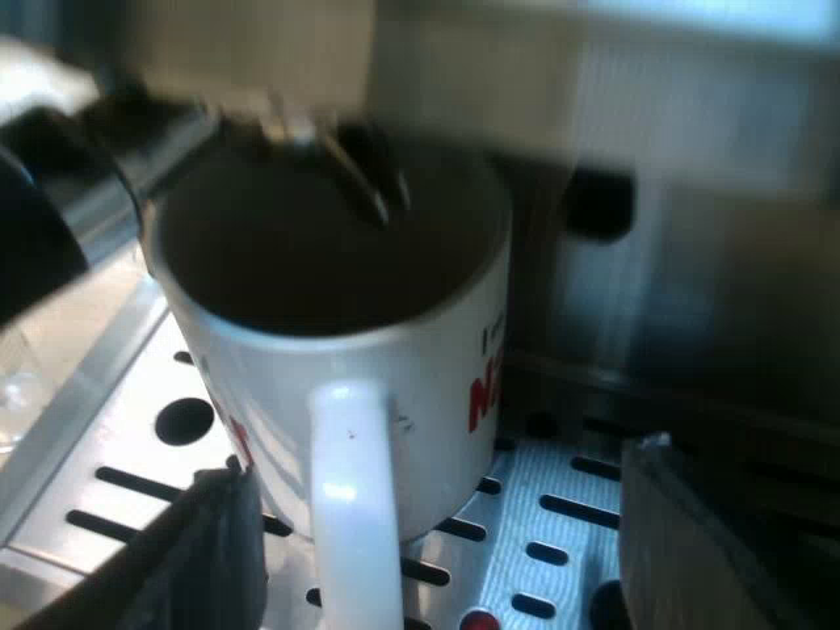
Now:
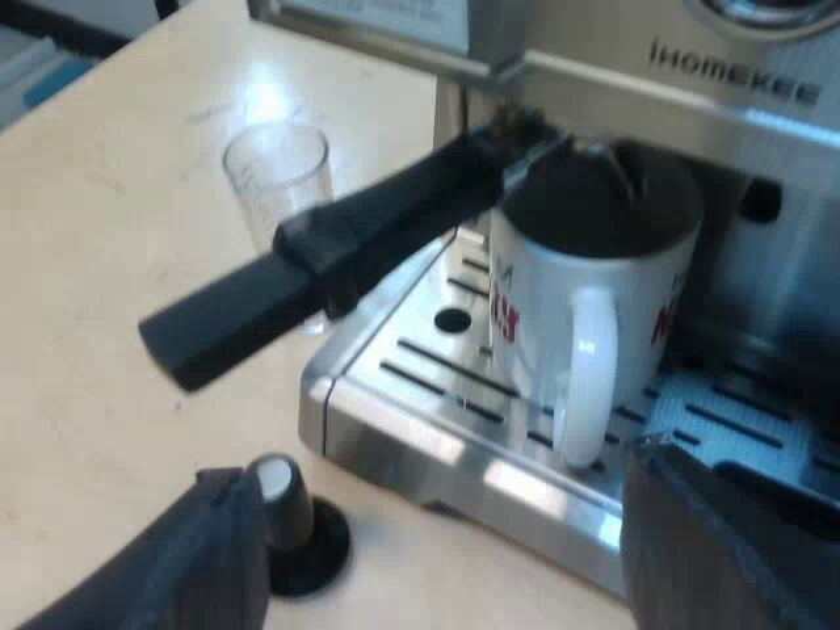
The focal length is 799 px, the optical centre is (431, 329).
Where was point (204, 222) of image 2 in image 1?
out of view
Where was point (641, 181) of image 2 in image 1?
[400, 183]
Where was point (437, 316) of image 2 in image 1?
[159, 421]
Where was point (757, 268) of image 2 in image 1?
[607, 285]
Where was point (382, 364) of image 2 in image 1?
[71, 515]
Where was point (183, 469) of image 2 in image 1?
out of view
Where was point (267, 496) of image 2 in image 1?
out of view
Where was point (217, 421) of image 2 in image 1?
out of view
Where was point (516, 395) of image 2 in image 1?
[286, 530]
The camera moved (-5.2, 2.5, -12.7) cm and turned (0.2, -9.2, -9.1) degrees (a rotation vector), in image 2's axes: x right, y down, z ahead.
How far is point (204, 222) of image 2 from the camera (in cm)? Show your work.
Match in image 1: out of view, so can't triangulate
Depth by eye ≈ 53.8 cm
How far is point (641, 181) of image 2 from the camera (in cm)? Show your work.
Match in image 1: (400, 183)
Lens distortion: small
With the camera's turn undone = (400, 183) rotated by (-0.2, 9.2, 9.1) degrees = (552, 192)
Shift in x = 552 - 641 = -89 px
Pixels from centre = 552 - 431 = 121 px
Depth = (focal length × move right - pixels from centre × move ahead) / shift = (799 × (-5.2) - 121 × (-12.7)) / (-89) = (-4154.8 - (-1536.7)) / (-89) = -2618.1 / (-89) = 29.4 cm
